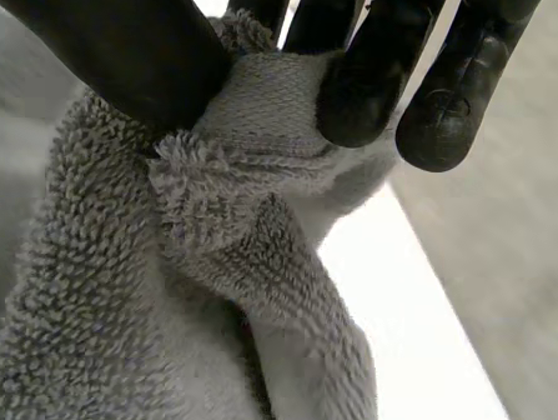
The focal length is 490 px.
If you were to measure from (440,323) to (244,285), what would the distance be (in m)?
0.37

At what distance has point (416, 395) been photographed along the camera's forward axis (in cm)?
37.1

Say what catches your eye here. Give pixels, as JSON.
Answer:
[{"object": "towel", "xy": [197, 340]}]

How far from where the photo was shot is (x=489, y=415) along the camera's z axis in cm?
41.8

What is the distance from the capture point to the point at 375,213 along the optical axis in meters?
0.48

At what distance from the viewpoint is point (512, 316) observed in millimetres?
571

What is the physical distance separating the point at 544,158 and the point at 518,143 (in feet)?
0.11

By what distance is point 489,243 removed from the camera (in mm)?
591

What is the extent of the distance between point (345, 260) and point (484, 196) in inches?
11.18

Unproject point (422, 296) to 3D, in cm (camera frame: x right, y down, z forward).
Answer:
(13.0, 7.8, 45.1)

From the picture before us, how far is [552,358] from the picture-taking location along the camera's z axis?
54.5cm

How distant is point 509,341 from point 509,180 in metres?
0.18

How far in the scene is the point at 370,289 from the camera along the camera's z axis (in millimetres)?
405

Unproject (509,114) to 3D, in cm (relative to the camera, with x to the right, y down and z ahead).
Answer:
(27.8, -11.5, 58.2)

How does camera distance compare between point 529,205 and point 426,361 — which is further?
point 529,205

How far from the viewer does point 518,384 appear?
0.54 metres

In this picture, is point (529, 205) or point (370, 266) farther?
point (529, 205)
